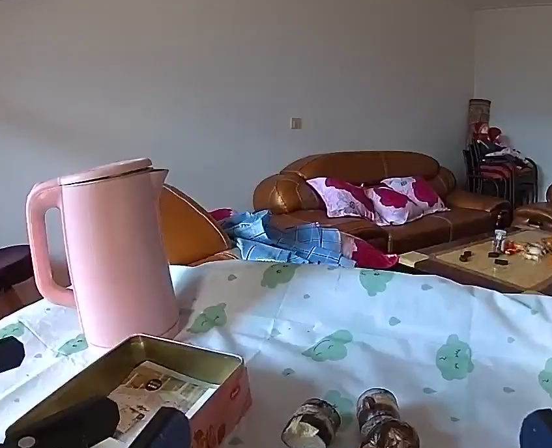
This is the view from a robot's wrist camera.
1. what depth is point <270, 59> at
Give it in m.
approx. 2.925 metres
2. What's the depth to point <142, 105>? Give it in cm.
approx. 248.3 centimetres
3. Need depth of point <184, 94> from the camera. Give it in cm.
approx. 263.0 centimetres
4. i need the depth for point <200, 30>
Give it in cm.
approx. 259.4 centimetres
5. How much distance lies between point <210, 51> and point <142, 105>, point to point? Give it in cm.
approx. 62.1 centimetres
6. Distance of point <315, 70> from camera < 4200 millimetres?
yep
